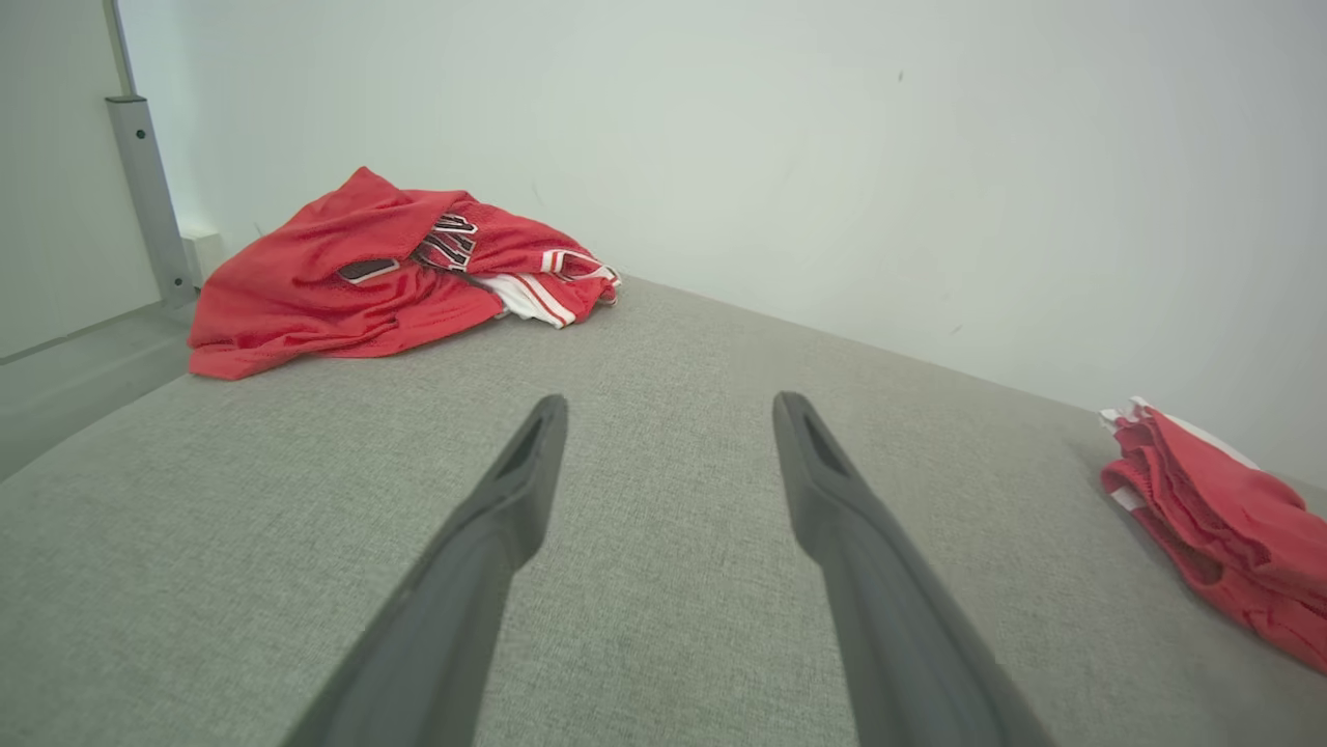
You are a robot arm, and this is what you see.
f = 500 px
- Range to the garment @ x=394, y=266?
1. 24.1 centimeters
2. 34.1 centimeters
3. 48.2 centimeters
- 2
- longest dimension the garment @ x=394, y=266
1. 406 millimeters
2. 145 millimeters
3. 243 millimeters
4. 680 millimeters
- 3
